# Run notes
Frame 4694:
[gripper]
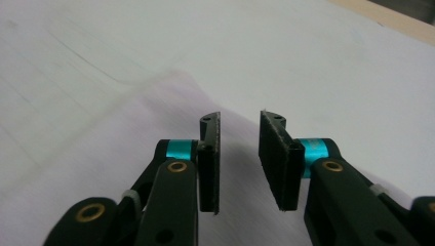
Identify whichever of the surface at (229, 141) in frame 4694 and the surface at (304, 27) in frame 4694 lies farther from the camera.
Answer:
the surface at (304, 27) in frame 4694
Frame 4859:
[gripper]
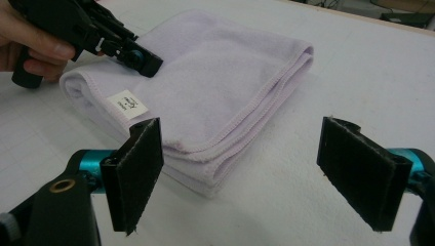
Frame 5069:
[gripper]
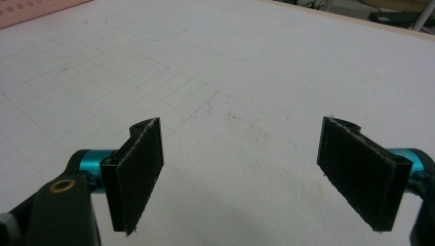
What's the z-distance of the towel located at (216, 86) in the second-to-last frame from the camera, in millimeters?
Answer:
217 mm
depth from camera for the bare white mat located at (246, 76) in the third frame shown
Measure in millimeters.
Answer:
260 mm
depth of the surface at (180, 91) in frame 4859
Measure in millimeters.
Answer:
216 mm
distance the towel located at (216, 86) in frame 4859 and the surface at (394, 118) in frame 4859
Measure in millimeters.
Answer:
171 mm
